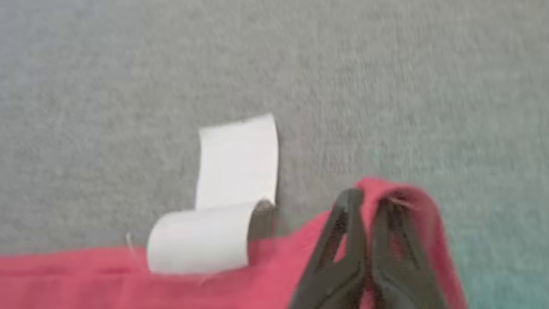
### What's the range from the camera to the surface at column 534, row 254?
Estimated at 108 mm.

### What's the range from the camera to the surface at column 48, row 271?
Estimated at 145 mm.

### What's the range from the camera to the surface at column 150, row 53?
Estimated at 189 mm.

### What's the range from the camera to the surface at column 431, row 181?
Estimated at 127 mm.

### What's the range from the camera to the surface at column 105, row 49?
Estimated at 198 mm.

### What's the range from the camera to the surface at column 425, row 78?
Estimated at 147 mm.

